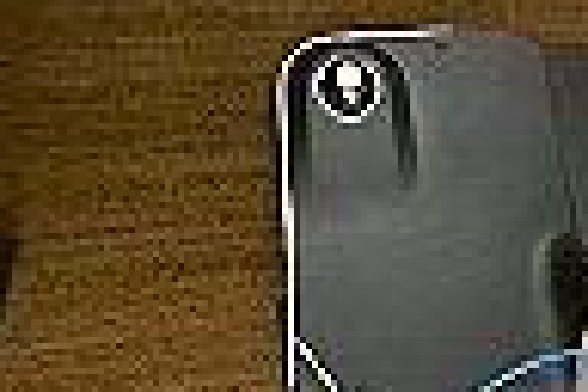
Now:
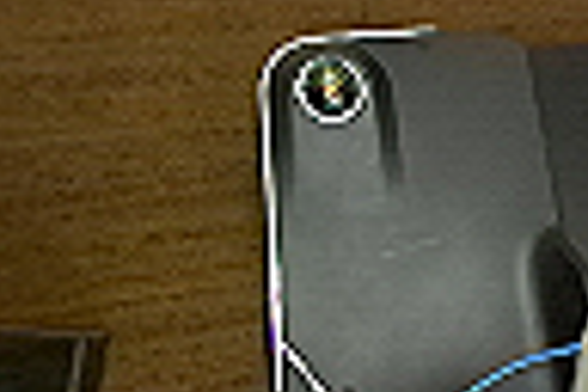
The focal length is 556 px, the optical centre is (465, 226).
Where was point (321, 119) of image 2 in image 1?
[339, 119]
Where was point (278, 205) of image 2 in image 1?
[296, 205]
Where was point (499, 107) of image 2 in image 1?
[514, 108]
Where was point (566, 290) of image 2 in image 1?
[579, 292]
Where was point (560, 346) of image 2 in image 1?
[575, 346]
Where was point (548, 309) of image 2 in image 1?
[560, 310]
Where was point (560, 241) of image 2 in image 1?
[572, 243]
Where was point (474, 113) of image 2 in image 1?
[490, 114]
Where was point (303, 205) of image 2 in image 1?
[319, 203]
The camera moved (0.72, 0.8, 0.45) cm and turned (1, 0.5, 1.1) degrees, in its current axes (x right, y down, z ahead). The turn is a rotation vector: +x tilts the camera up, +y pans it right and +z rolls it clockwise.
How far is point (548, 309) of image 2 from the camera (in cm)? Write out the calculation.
In image 1: (560, 310)
Lens distortion: small
With the camera's turn undone = (560, 310) rotated by (-1, -0.5, -1.1) degrees = (557, 318)
Disparity in x = 557 - 548 = 9 px, too small to triangulate
Estimated depth ~ 43.2 cm
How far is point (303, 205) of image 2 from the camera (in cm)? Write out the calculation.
In image 1: (319, 203)
Lens distortion: small
With the camera's turn undone = (319, 203) rotated by (-1, -0.5, -1.1) degrees = (314, 216)
Disparity in x = 314 - 303 = 11 px
Pixels from centre = 314 - 465 = -151 px
Depth = (focal length * move right - pixels from centre * move ahead) / disparity = (556 * 0.72 - (-151) * 0.45) / 11 = (400.32 - (-67.95)) / 11 = 468.27 / 11 = 42.6 cm
